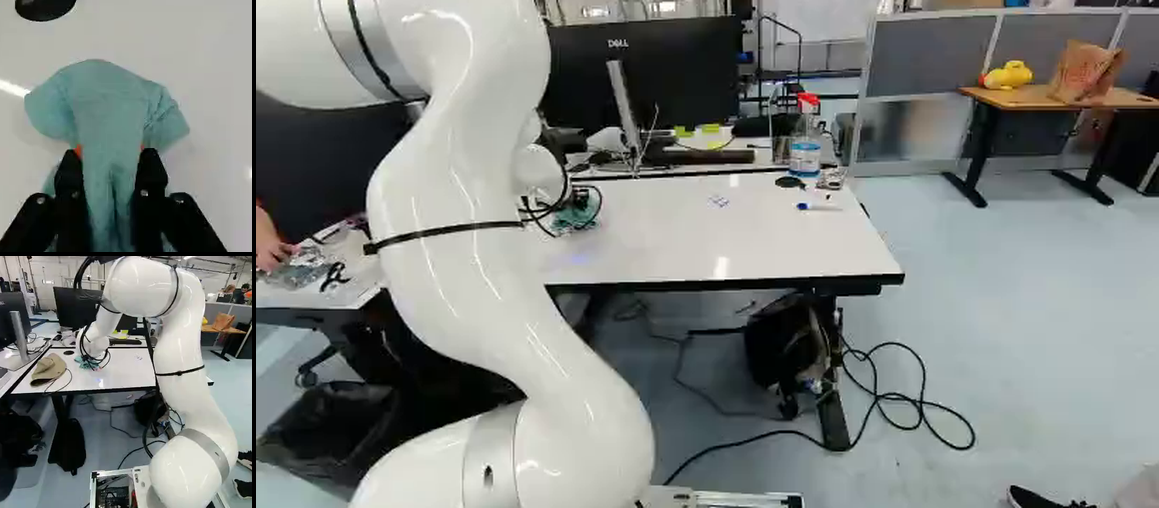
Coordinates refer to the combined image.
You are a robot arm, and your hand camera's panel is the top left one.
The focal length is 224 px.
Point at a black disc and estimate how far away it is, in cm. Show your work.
Position in the image: (45, 0)
Edges: (15, 1), (75, 1)
Span in the image = 75 - 15 = 60 px
Physical span ~ 8.6 cm
Depth = focal length * physical span / span in the image = 224 * 8.6 / 60 = 32.1 cm
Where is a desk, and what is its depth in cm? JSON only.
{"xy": [249, 96], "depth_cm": 22.7}
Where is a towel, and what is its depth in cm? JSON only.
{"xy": [113, 106], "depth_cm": 15.0}
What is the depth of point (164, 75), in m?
0.245
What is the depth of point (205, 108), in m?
0.223
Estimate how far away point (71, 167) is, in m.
0.132
